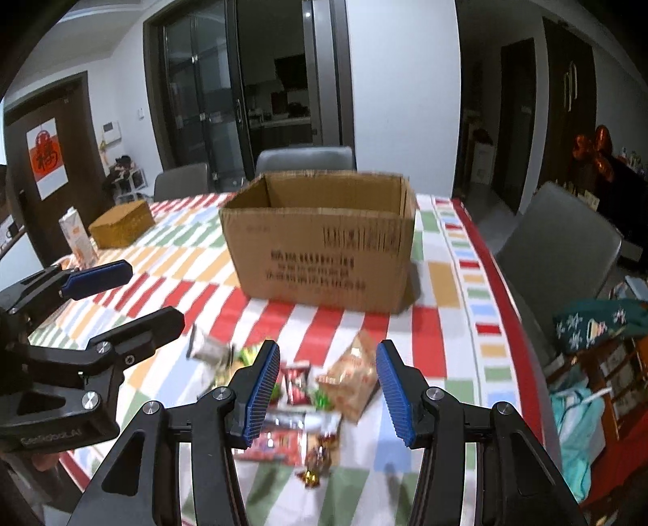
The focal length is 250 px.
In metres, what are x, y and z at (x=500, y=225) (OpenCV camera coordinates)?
(1.656, -0.512, 1.937)

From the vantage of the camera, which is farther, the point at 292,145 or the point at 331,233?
the point at 292,145

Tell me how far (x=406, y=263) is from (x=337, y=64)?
1.331 m

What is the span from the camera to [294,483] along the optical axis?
17.4 centimetres

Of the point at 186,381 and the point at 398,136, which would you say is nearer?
the point at 186,381

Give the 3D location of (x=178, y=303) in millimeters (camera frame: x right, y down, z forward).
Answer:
(-256, 42, 373)

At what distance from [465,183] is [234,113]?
2875mm

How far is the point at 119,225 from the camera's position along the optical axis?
527mm

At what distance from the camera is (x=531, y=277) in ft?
1.822

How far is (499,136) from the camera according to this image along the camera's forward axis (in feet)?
7.504

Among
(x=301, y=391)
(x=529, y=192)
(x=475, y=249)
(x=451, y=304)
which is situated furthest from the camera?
(x=529, y=192)

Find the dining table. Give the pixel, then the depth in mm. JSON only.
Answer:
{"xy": [450, 291], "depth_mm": 352}

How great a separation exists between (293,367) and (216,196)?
723 mm

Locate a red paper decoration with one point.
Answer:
(45,156)

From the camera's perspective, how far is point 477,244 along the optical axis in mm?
443

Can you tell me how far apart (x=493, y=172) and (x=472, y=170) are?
32.4 centimetres

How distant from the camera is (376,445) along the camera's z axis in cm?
20.1

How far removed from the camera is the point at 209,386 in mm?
257

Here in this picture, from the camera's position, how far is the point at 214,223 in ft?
1.961
